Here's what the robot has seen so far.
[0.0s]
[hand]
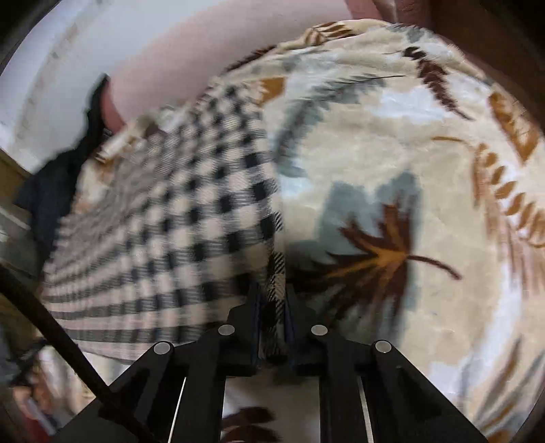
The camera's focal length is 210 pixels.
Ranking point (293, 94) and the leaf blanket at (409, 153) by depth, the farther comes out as point (293, 94).
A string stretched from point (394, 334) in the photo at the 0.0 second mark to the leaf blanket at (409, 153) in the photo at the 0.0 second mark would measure 5 inches.
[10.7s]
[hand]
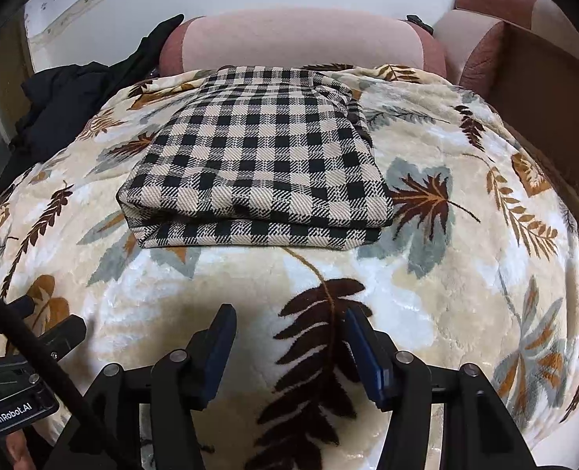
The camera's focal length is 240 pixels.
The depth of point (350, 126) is 7 inches.
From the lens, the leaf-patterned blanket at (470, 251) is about 6 inches away.
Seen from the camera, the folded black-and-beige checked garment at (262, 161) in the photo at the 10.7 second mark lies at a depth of 7 inches.
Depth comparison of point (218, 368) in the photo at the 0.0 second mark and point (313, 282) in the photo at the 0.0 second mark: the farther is point (313, 282) in the photo at the 0.0 second mark.
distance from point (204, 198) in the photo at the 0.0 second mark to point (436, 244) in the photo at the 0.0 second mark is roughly 7 inches
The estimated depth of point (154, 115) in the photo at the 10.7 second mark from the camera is 15 inches.
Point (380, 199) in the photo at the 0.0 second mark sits 5 inches from the camera.
